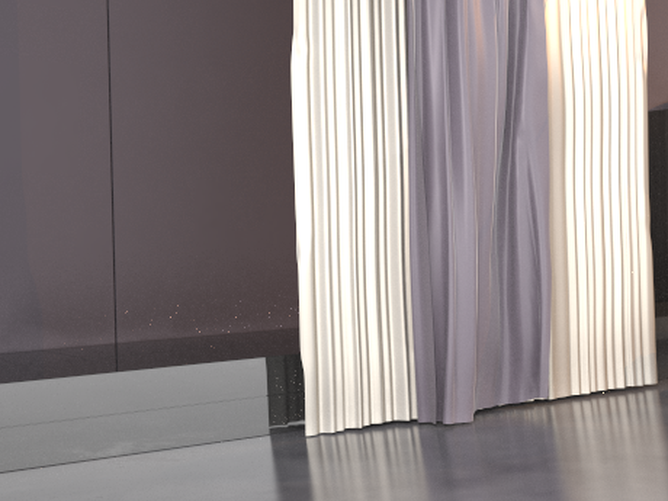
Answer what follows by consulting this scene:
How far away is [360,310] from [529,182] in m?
0.92

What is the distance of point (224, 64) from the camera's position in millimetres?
6010

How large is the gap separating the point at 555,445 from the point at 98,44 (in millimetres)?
2668

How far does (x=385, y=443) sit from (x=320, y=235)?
83 centimetres

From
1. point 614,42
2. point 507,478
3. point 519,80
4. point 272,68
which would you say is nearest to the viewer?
point 507,478

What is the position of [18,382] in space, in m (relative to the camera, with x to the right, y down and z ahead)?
(-1.07, 0.45, 4.48)

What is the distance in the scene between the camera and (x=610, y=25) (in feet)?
18.8

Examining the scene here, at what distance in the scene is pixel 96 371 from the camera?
4716 millimetres

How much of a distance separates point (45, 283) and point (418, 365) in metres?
1.67

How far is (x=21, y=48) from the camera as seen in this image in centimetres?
550

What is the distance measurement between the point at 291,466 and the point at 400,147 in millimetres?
1419

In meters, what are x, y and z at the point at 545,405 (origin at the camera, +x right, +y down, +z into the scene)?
(0.90, 0.66, 5.47)

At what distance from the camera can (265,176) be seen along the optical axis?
241 inches

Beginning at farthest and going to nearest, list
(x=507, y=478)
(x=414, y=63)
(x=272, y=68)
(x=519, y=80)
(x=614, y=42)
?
(x=272, y=68) > (x=614, y=42) > (x=519, y=80) > (x=414, y=63) > (x=507, y=478)

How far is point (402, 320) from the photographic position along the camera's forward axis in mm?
5118

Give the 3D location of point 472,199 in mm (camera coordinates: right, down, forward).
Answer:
(550, -201, 5064)

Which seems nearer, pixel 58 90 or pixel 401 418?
pixel 401 418

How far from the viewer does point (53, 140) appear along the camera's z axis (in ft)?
18.3

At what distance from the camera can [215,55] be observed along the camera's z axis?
19.6ft

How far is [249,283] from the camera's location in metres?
6.09

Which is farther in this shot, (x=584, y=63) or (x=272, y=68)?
(x=272, y=68)

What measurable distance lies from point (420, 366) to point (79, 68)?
6.54 feet

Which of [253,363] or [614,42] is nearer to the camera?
[253,363]
